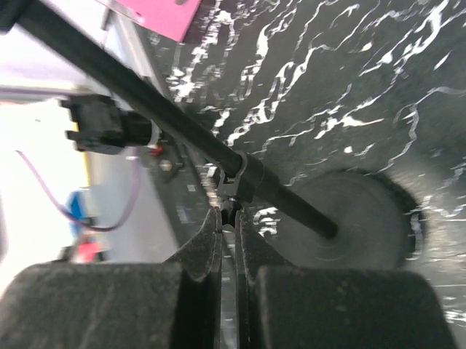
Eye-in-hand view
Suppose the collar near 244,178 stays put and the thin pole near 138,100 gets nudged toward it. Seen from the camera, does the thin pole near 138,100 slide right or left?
right
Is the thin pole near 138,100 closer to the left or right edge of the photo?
left
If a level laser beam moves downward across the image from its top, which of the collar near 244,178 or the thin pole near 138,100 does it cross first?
the thin pole
